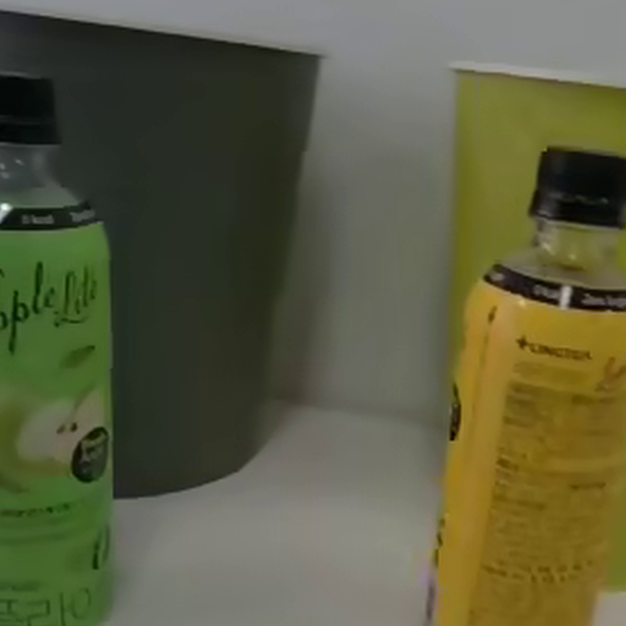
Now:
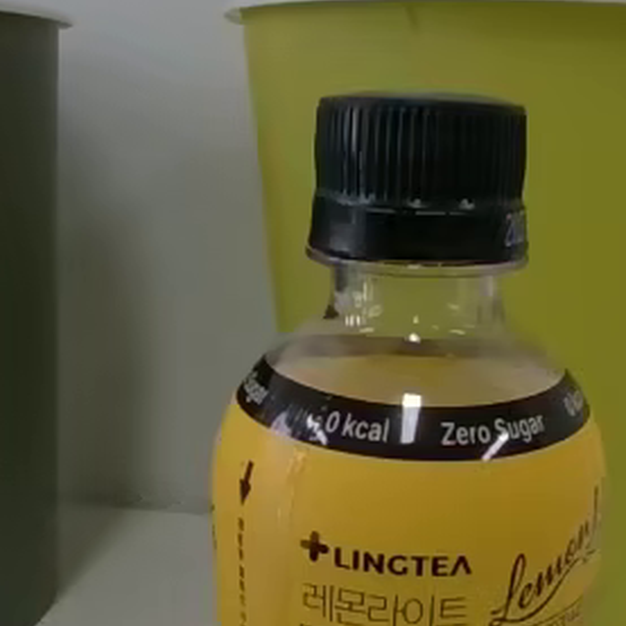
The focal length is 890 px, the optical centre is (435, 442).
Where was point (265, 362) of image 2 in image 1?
[499, 264]
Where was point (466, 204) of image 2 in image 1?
[604, 200]
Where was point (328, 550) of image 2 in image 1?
[528, 344]
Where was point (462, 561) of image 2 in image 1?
[587, 354]
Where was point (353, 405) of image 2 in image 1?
[545, 283]
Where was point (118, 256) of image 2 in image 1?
[321, 215]
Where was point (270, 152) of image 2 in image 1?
[468, 157]
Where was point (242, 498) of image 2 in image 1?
[489, 322]
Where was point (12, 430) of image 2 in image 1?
[260, 324]
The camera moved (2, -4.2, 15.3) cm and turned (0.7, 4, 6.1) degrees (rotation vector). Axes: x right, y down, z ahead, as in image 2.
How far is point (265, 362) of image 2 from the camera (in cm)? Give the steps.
Same point in image 1: (499, 264)
Lens distortion: small
With the camera's turn undone = (499, 264) rotated by (-0.7, -4, -6.1) degrees = (418, 273)
Shift in x = 418 - 265 = 153 px
Pixels from centre = 418 - 435 = -17 px
Depth = (focal length × move right - pixels from centre × move ahead) / shift = (890 × 2 - (-17) × 15.3) / 153 = (1780 - (-260.1)) / 153 = 2040.1 / 153 = 13.3 cm
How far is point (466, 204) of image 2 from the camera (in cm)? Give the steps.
Same point in image 1: (604, 200)
Lens distortion: small
With the camera's turn undone = (604, 200) rotated by (-0.7, -4, -6.1) degrees = (514, 201)
Shift in x = 514 - 466 = 48 px
Pixels from centre = 514 - 435 = 79 px
Depth = (focal length × move right - pixels from centre × move ahead) / shift = (890 × 2 - 79 × 15.3) / 48 = (1780 - 1208.7) / 48 = 571.3 / 48 = 11.9 cm
